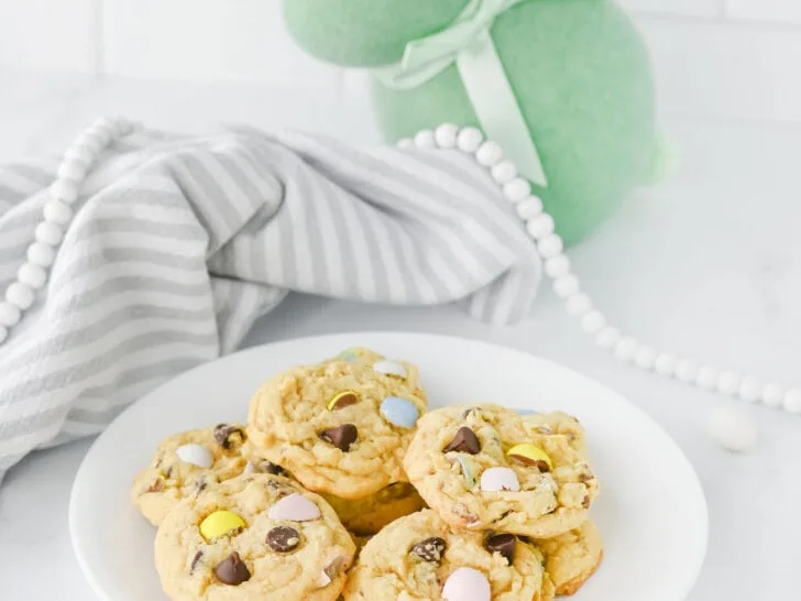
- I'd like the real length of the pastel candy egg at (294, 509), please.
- 0.7 inches
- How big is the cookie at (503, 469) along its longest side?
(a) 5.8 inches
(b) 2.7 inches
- b
